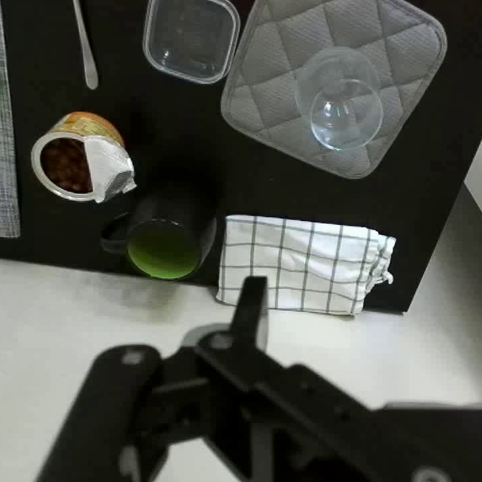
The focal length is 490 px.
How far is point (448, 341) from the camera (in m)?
0.738
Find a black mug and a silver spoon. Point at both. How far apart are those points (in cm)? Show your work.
Black mug: pixel (160, 235), depth ≈ 54.5 cm
Silver spoon: pixel (92, 79), depth ≈ 54.7 cm
Gap in the image plane ≈ 19.0 cm
Depth gap = 54.7 − 54.5 = 0.2 cm
Distance = √(gap in the image plane² + depth gap²) = √(19.0² + 0.2²) = 19.0 cm
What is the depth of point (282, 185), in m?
0.633
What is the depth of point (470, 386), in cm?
67.9
